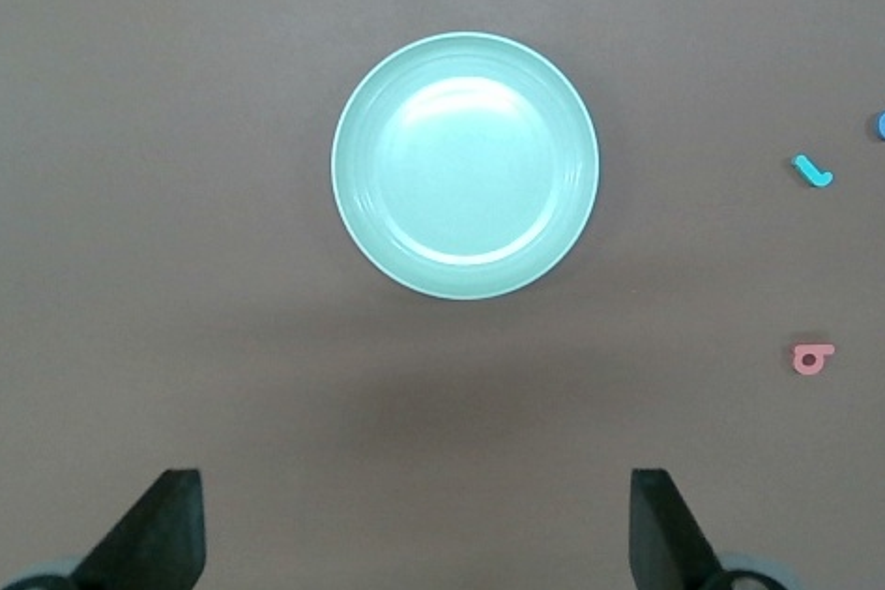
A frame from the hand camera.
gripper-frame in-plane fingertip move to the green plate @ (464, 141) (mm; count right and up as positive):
(10, 80)
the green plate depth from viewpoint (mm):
554
